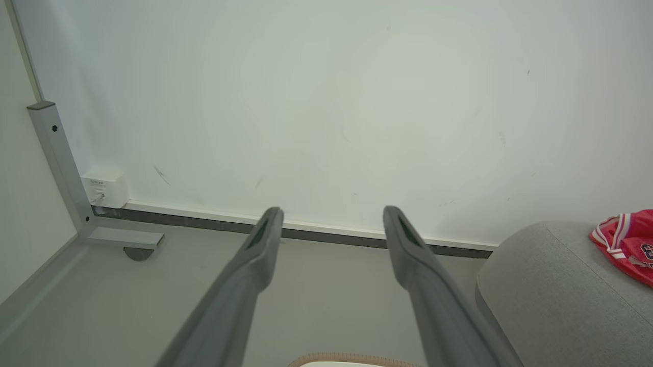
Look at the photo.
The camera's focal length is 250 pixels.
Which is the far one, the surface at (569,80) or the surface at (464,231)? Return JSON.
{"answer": "surface at (464,231)"}
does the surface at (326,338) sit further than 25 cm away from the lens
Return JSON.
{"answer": true}
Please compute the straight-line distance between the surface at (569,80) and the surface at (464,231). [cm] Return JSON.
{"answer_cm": 48.8}
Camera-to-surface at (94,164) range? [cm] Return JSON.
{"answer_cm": 63.7}
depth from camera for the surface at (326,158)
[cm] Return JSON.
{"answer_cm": 66.0}
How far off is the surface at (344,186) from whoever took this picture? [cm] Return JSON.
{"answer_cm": 70.9}
